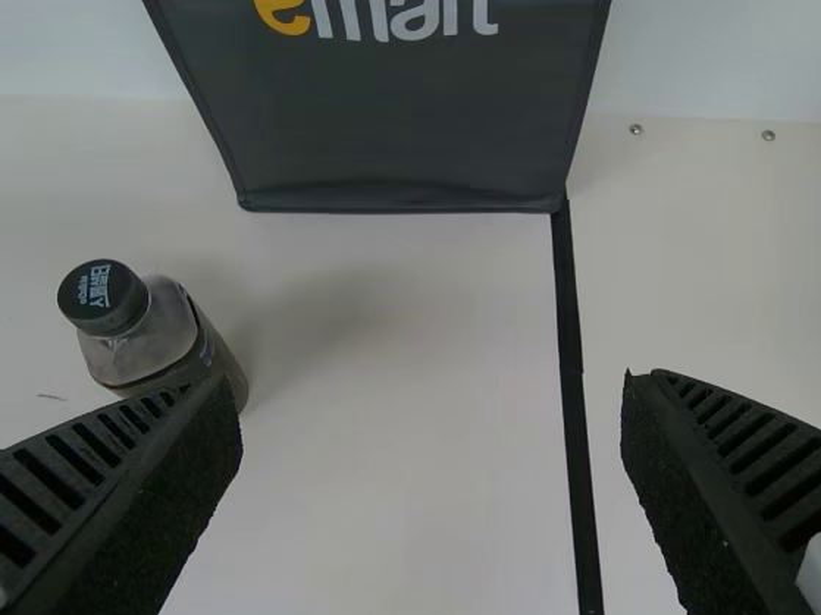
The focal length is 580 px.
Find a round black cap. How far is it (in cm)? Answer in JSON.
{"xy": [103, 297], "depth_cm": 29.9}
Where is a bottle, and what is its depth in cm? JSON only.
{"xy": [149, 338], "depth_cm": 32.5}
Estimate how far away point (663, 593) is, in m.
0.402
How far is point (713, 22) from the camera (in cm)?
50.5
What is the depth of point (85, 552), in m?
0.069
